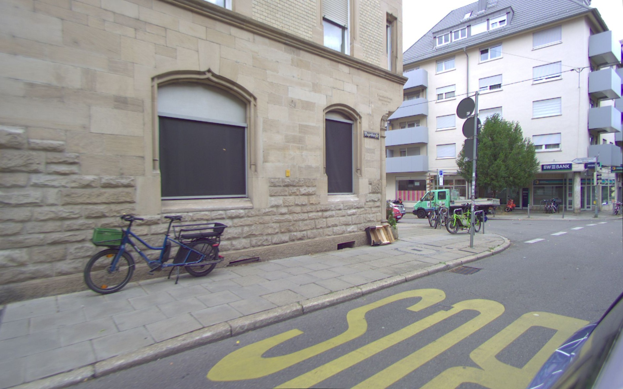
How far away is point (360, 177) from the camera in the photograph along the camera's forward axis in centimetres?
885

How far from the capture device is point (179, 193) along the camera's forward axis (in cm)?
594

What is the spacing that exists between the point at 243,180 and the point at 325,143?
93.0 inches

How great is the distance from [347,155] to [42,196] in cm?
652

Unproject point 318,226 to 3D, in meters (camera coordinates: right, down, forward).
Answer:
(0.26, 0.84, 7.81)

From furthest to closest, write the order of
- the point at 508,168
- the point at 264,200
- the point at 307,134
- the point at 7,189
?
the point at 508,168 > the point at 307,134 > the point at 264,200 > the point at 7,189

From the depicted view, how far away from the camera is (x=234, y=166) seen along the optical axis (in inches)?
261

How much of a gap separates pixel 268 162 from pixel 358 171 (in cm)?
301

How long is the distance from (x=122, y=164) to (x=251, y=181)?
2.41 metres

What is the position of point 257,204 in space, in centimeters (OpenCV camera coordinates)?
(-104, 28, 674)

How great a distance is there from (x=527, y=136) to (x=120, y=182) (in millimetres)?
32215

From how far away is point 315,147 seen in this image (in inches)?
306

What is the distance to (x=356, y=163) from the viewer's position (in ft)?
29.4

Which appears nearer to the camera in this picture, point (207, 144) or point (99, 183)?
point (99, 183)

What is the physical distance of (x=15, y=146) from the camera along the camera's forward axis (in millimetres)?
4300

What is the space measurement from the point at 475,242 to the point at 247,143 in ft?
21.8

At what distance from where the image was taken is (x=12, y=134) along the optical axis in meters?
4.24

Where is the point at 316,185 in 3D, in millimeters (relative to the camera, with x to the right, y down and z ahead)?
(228, -119, 7806)

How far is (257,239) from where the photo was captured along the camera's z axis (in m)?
6.68

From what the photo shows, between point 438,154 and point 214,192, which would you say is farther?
point 438,154

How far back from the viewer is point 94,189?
4.83 m

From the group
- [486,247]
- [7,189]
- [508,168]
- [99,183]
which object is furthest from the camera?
[508,168]

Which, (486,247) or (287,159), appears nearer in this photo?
(287,159)
